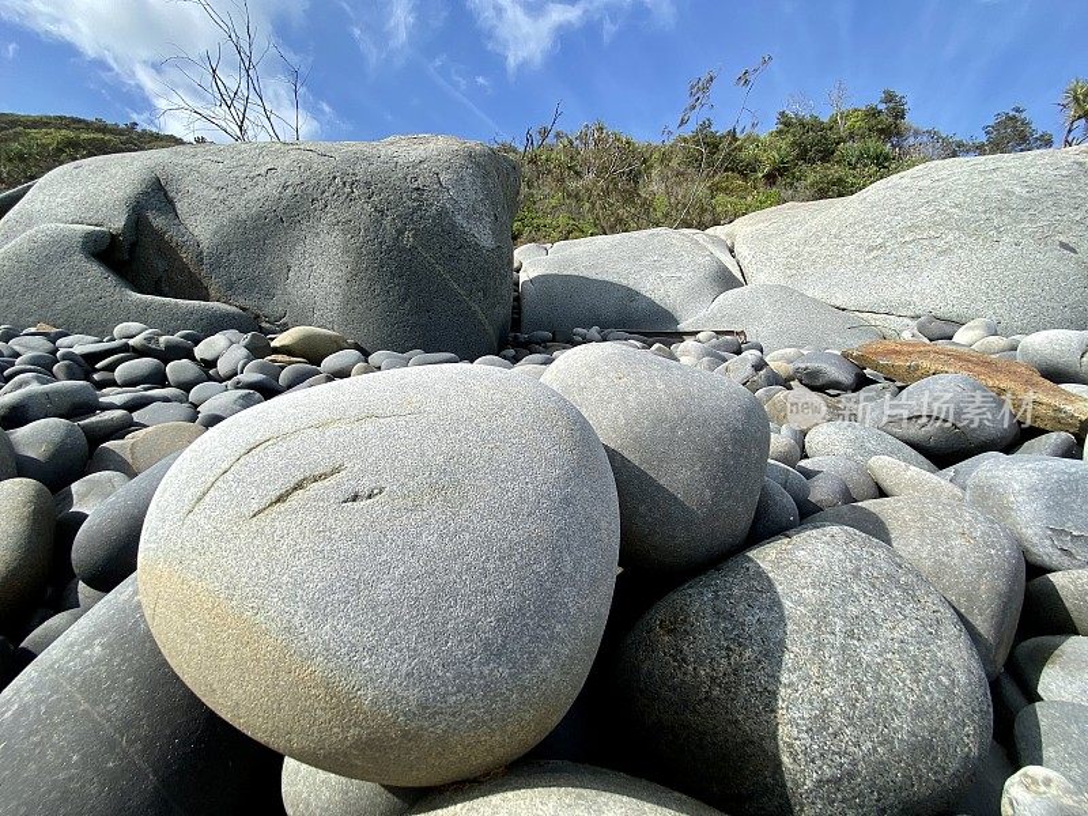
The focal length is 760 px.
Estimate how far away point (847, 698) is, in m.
0.784
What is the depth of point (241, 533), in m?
0.719
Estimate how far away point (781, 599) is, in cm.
83.7
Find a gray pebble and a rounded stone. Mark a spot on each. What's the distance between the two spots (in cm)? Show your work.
Gray pebble: pixel (49, 452), depth ≈ 124.5 cm
Rounded stone: pixel (388, 573), depth ≈ 70.5 cm
Offset in the image plane ≈ 66.8 cm
Depth offset = 124.5 − 70.5 = 54.0 cm
Total distance = √(offset in the image plane² + depth offset²) = √(66.8² + 54.0²) = 85.9 cm
